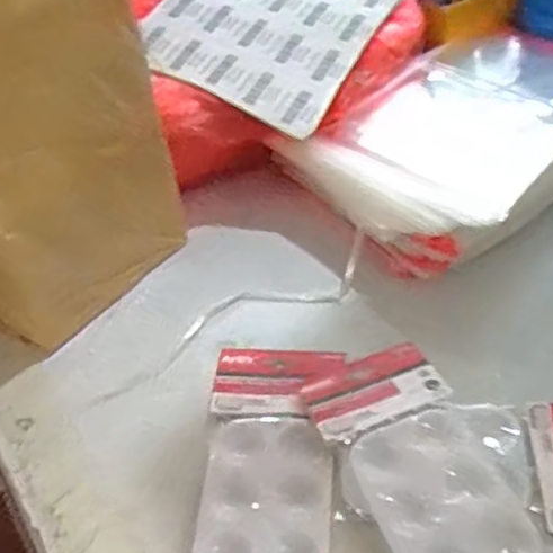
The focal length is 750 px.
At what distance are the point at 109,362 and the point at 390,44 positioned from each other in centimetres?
42.4

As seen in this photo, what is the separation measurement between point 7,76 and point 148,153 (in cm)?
15.1

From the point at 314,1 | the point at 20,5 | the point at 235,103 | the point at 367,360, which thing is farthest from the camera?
the point at 314,1

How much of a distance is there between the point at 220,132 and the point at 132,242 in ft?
0.432

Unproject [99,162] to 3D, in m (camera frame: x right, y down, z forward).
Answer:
(-0.138, -0.089, 0.589)

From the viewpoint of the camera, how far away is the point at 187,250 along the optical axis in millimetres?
691

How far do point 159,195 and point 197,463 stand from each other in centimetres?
24.1

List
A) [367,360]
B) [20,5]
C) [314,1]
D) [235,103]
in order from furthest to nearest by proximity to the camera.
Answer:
[314,1]
[235,103]
[367,360]
[20,5]

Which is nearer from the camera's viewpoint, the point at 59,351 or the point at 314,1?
the point at 59,351

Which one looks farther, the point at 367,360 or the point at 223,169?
the point at 223,169

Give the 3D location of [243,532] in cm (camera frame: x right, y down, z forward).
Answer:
(-2.1, 16.4, 48.3)

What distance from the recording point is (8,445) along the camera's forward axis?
1.845 feet

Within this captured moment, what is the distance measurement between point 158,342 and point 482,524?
29.3cm

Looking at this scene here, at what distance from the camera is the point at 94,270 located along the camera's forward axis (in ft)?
2.073

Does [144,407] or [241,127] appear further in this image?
[241,127]

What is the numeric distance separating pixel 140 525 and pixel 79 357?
166 millimetres

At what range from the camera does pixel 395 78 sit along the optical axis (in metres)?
0.761

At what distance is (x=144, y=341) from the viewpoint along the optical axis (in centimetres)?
62.3

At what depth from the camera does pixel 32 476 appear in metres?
0.541

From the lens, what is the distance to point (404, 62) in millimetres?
774

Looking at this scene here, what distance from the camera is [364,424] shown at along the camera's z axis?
52.0 centimetres

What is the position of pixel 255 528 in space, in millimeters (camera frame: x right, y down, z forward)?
(-14, 162, 483)

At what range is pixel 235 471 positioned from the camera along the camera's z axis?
51.2cm
